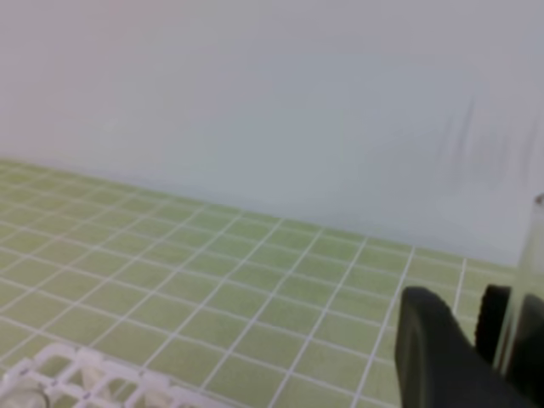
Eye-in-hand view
Going straight from the surface at x=269, y=157 to the surface at x=462, y=317 covers 255 millimetres.
The surface at x=461, y=240 appears at a camera distance of 513 millimetres.
The surface at x=461, y=240 and the surface at x=272, y=60 sit about 257 millimetres from each other.
The z-distance from the camera to the surface at x=272, y=60 is 512 millimetres.
The front-to-back separation from the surface at x=462, y=317 back to the surface at x=260, y=35 is 80 millimetres.
